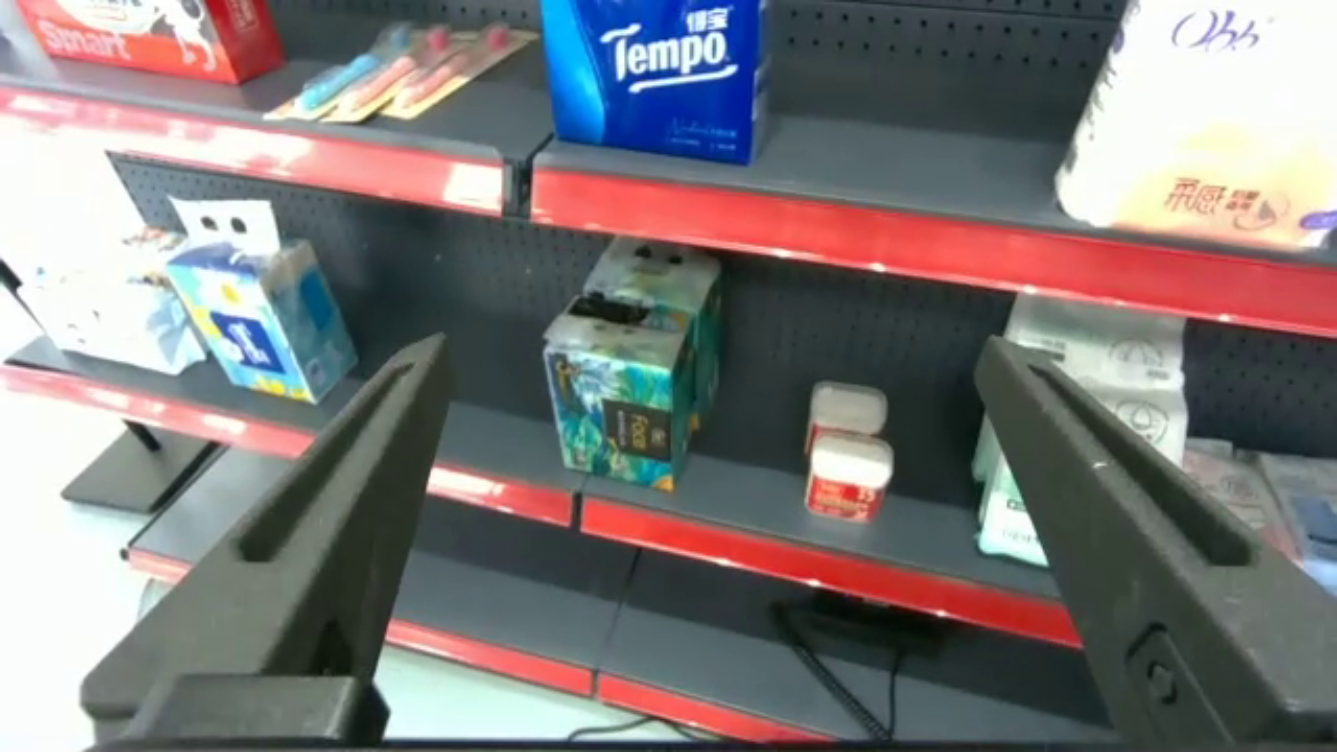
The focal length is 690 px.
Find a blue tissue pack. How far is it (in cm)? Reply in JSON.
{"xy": [657, 61], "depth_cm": 47.1}
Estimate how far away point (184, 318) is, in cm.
86.2
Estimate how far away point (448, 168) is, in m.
0.513
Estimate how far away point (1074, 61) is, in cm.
60.7
